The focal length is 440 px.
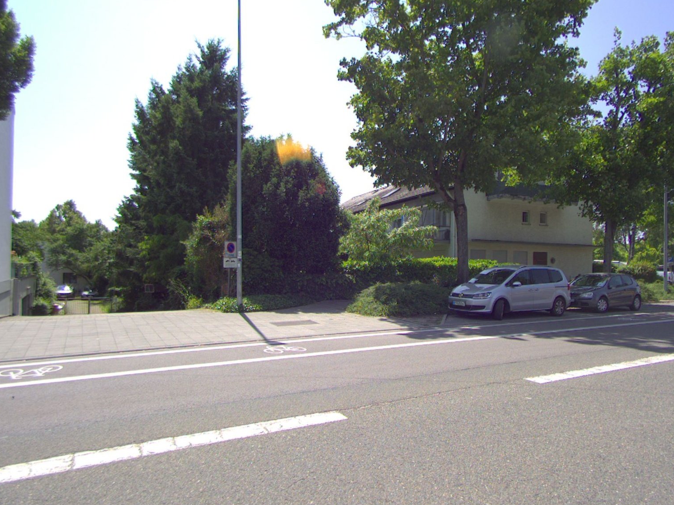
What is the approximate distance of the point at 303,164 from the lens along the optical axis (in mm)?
17671

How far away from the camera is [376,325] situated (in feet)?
37.6

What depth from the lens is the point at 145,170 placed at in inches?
1241

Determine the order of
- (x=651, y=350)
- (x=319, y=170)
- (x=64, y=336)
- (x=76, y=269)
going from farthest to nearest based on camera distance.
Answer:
(x=76, y=269), (x=319, y=170), (x=64, y=336), (x=651, y=350)

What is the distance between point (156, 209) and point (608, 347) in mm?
25179

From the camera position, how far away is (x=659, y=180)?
23.7m

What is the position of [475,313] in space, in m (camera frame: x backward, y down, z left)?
(-14.47, 1.95, -4.56)

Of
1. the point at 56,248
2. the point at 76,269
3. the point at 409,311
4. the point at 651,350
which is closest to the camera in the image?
the point at 651,350

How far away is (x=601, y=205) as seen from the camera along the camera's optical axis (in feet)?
71.2

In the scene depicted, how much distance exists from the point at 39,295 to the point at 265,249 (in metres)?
25.7

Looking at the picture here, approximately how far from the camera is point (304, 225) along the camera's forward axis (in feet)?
55.5

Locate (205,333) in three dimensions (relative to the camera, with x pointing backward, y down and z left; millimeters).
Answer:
(-9721, 1751, 2952)

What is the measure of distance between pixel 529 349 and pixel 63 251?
6272cm

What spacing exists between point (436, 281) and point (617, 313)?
6.27m

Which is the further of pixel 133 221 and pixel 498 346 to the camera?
pixel 133 221

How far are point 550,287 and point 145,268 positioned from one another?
2214 centimetres

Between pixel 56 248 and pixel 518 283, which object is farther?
pixel 56 248

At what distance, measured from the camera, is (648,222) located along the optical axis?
30.4 meters

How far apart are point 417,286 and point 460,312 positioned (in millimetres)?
1819

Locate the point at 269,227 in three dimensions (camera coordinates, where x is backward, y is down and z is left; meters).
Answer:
(-16.40, -0.89, 2.55)

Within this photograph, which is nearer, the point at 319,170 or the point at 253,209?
the point at 253,209

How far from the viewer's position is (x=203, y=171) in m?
30.6

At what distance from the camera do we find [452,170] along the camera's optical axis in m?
17.6
